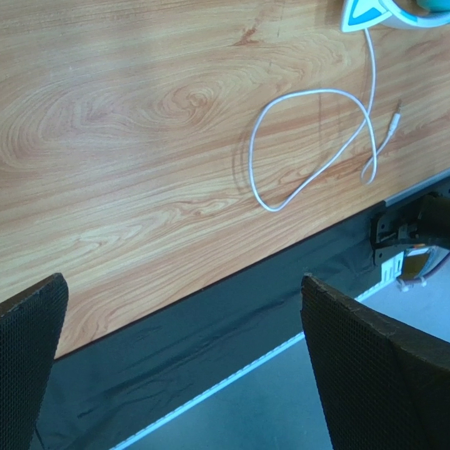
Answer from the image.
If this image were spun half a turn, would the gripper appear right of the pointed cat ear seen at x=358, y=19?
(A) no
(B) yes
B

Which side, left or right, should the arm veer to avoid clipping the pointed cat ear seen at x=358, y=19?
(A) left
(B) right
A

